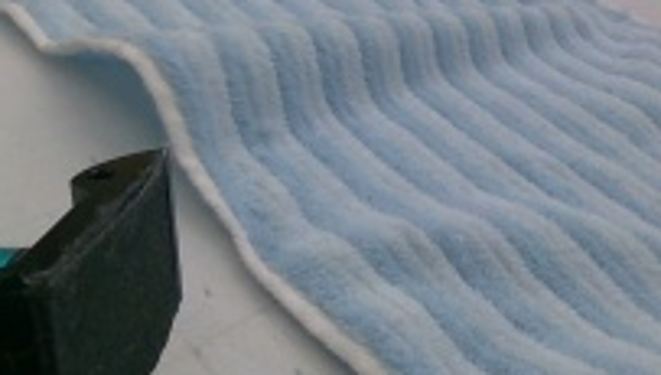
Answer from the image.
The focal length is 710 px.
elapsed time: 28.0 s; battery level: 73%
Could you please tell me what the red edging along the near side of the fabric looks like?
The edging is actually white rather than red, and it runs along the fabric as a narrow, curving border.

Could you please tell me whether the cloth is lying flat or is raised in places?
The cloth is raised in places, with a bump running across it.

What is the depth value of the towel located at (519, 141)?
255mm.

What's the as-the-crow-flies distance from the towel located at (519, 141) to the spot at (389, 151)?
52mm.

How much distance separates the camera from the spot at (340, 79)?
251mm.

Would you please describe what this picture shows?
A soft, ribbed light blue cloth with a pale border lies on a whitish surface, with a dark gripper part at the lower left.

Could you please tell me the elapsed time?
28.0 s

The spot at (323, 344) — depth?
173mm.

